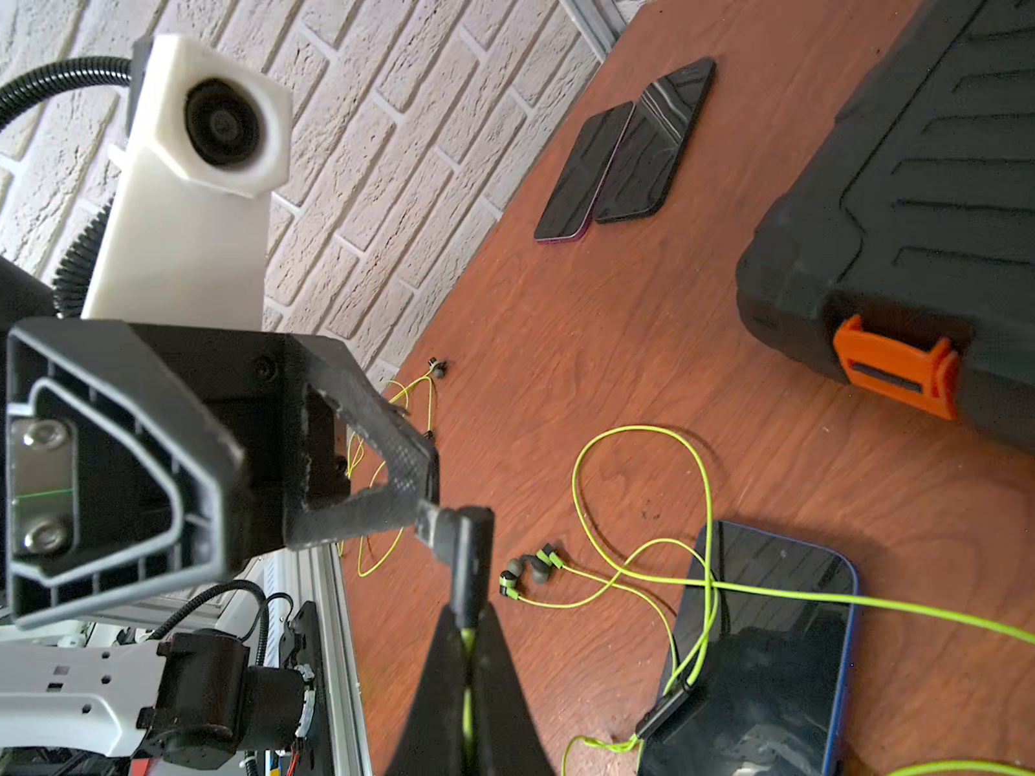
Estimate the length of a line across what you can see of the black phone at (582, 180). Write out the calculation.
True span ~ 14.8 cm
Edges: (555, 241), (617, 105)
Apparent span = sqrt((617 - 555)**2 + (241 - 105)**2) = 149 px
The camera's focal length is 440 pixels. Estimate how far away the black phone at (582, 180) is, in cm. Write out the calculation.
Depth = focal length * true span / apparent span = 440 * 14.8 / 149 = 43.7 cm
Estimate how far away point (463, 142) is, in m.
0.581
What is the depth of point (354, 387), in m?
0.133
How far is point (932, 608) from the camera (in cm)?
16.7
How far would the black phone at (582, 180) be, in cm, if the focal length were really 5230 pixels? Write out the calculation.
Depth = focal length * true span / apparent span = 5230 * 14.8 / 149 = 519.5 cm
